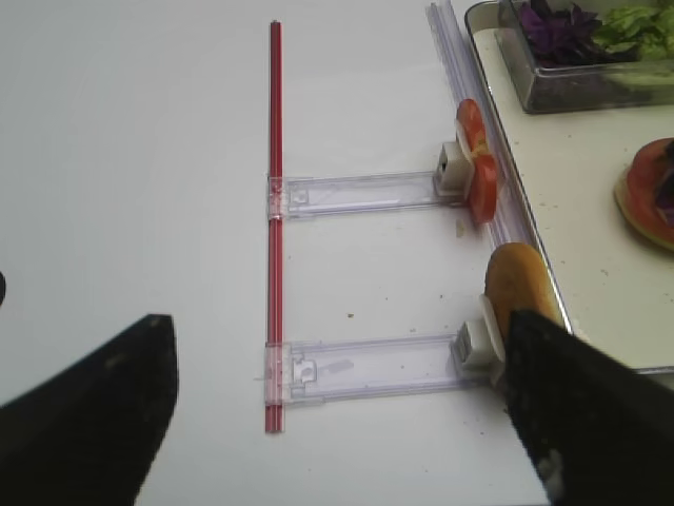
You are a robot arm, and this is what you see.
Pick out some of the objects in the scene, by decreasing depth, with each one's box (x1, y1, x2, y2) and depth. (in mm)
- purple lettuce: [519, 0, 636, 67]; 468 mm
- green lettuce: [593, 0, 674, 60]; 467 mm
- clear plastic container: [496, 0, 674, 114]; 427 mm
- clear plastic pusher: [269, 172, 464, 219]; 406 mm
- red tomato slice: [625, 138, 674, 244]; 375 mm
- red tomato slice: [457, 99, 489, 156]; 369 mm
- red tomato slice: [468, 154, 497, 225]; 345 mm
- clear plastic pusher: [265, 335, 490, 406]; 330 mm
- red plastic strip: [265, 21, 283, 433]; 314 mm
- brown bread bun: [484, 242, 563, 340]; 272 mm

